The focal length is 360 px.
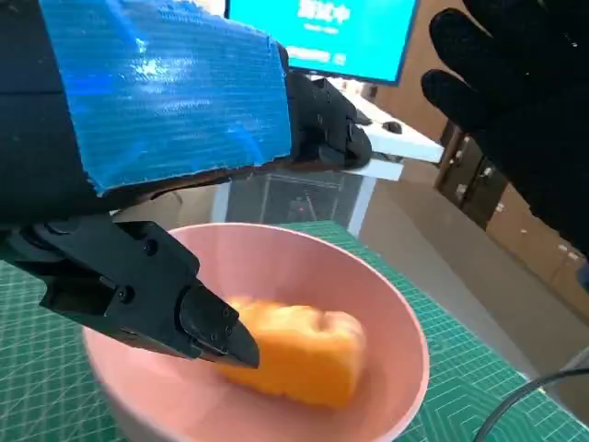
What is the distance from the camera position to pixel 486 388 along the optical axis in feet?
1.007

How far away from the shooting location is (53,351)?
0.843ft

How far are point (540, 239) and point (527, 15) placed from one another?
2.165 m

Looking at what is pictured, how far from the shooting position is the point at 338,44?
1.098 metres

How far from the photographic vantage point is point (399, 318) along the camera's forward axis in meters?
0.239

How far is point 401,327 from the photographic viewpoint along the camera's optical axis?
23.4cm

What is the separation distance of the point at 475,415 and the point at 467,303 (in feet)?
5.215

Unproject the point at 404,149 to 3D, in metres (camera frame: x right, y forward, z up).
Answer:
(0.334, 1.083, 0.221)

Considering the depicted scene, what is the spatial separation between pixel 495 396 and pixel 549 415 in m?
0.043

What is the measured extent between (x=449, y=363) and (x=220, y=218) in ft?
4.036

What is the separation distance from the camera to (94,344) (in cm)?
16.2

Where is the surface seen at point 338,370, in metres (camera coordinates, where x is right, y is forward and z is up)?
(0.025, 0.198, -0.081)

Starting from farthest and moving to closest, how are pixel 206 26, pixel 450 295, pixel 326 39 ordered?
1. pixel 450 295
2. pixel 326 39
3. pixel 206 26

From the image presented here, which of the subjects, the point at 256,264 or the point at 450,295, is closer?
the point at 256,264

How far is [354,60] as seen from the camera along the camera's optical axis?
111.9 centimetres

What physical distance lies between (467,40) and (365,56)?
3.431ft

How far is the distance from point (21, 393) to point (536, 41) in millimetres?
345

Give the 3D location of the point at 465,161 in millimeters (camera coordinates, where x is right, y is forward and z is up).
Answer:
(1233, 2576, 443)

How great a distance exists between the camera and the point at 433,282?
5.918ft

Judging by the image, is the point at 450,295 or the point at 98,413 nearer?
the point at 98,413

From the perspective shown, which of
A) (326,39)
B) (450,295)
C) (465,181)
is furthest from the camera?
(465,181)

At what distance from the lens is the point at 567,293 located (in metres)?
1.796

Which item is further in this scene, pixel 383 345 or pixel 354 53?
pixel 354 53
